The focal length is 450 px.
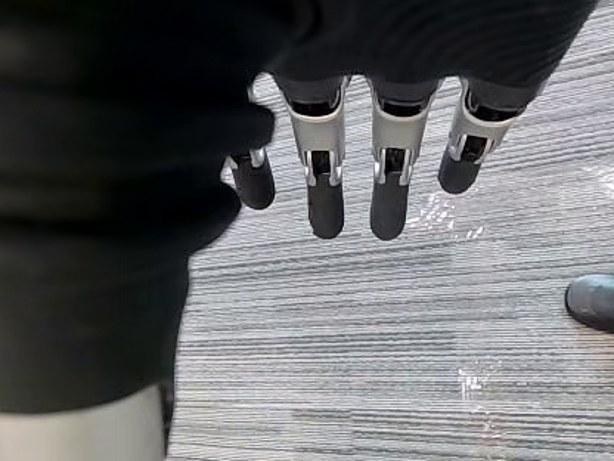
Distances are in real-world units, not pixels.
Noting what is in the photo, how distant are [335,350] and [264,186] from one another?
506 millimetres

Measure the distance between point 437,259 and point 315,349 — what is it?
8.91 inches

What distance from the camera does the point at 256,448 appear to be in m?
0.687

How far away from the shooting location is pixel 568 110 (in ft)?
1.697

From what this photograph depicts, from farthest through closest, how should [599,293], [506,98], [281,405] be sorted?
[281,405] → [599,293] → [506,98]

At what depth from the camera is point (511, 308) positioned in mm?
523

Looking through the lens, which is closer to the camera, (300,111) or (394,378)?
(300,111)

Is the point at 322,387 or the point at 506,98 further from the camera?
the point at 322,387

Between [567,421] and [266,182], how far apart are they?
50.6 cm

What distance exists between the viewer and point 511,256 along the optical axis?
53.0 centimetres

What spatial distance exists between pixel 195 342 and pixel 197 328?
0.022 meters

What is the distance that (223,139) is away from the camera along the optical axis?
0.054 metres

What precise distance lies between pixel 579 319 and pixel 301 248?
38.9cm

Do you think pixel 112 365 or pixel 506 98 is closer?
pixel 112 365

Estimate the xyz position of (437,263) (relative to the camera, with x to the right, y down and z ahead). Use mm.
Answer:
(174, 44, 575)

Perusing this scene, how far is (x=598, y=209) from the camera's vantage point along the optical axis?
0.488 metres

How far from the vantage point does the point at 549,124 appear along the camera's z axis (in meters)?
0.526

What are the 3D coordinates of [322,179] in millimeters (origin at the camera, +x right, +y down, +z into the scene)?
(5, -17, 147)

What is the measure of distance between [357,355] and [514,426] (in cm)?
22.1

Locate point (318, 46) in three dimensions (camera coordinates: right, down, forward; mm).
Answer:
(2, -26, 64)

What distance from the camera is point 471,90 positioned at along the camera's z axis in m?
0.100

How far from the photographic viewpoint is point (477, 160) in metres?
0.140

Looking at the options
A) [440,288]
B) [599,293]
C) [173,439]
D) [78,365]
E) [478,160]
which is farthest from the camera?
[173,439]
